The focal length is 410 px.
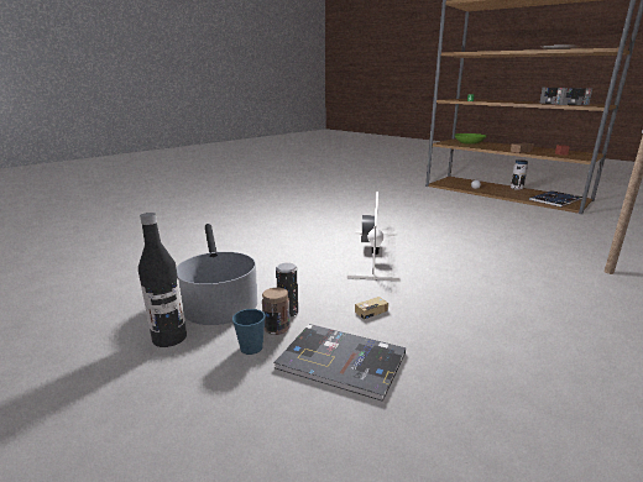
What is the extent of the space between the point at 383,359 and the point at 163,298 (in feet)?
1.61

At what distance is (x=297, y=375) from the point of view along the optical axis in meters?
0.85

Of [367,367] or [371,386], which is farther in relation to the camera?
[367,367]

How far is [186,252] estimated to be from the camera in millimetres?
1465

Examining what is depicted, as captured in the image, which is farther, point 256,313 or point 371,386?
point 256,313

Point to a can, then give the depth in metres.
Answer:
(288, 284), 1.020 metres

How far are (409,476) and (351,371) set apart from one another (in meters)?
0.24

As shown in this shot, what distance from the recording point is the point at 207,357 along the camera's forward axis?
2.985 ft

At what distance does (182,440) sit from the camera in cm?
70.0

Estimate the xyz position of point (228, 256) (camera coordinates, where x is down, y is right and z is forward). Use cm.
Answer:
(4.5, -26.0, 117.4)

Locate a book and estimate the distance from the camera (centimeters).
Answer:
[343, 361], 86.5 centimeters

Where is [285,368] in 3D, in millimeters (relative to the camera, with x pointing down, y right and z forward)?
(268, -76, 860)

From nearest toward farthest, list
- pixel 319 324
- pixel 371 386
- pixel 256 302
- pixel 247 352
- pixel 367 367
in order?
pixel 371 386 → pixel 367 367 → pixel 247 352 → pixel 319 324 → pixel 256 302

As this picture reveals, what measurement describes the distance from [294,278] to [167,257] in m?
0.30

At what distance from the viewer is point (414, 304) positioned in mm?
1111

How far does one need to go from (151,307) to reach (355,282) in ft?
1.88

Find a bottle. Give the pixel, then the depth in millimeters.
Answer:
(160, 288), 898 millimeters

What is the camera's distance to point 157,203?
80.44 inches

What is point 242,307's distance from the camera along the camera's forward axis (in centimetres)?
104.9

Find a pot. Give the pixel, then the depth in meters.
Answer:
(217, 297), 1.003 meters

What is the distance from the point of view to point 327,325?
1021 millimetres
